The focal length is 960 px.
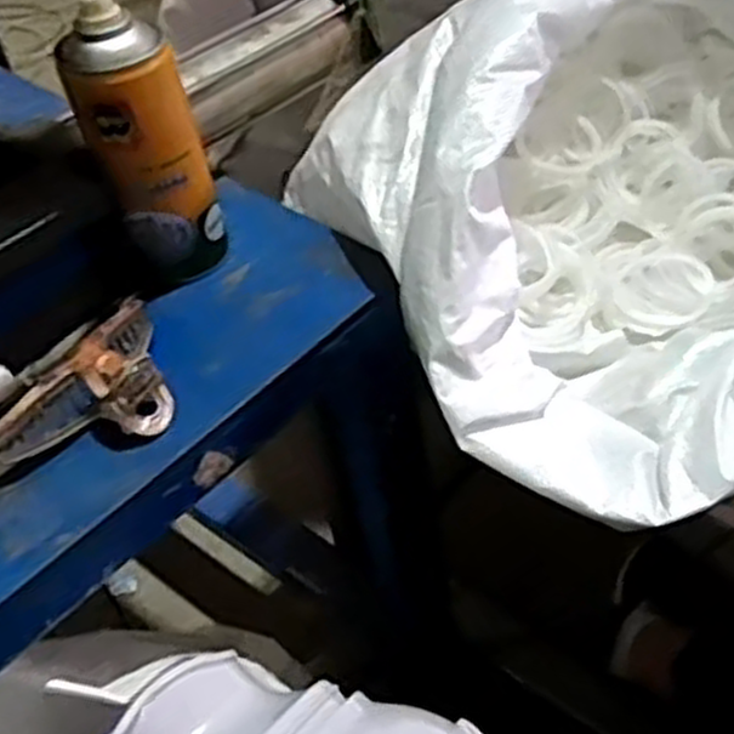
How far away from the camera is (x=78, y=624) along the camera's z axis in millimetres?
1163

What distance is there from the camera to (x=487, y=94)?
0.561 m

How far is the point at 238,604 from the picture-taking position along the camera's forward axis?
1.280 metres

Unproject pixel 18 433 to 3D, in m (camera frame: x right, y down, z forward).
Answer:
(-0.187, 0.036, 0.563)

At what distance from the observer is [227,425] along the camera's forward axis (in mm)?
578

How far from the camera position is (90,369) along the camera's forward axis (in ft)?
1.845

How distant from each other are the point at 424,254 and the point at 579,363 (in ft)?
0.428

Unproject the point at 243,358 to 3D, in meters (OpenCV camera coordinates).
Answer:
(-0.071, -0.006, 0.592)

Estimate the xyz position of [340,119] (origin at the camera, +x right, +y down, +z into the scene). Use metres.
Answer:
(-0.016, -0.173, 0.671)

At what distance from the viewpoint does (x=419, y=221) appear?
56.7 cm

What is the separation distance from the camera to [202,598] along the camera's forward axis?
129.3 centimetres

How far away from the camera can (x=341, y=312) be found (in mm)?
615

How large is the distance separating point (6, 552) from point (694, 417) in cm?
38.2

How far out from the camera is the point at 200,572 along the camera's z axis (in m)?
1.308

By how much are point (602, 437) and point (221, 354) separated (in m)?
0.237

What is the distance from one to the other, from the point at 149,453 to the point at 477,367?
19.0 cm
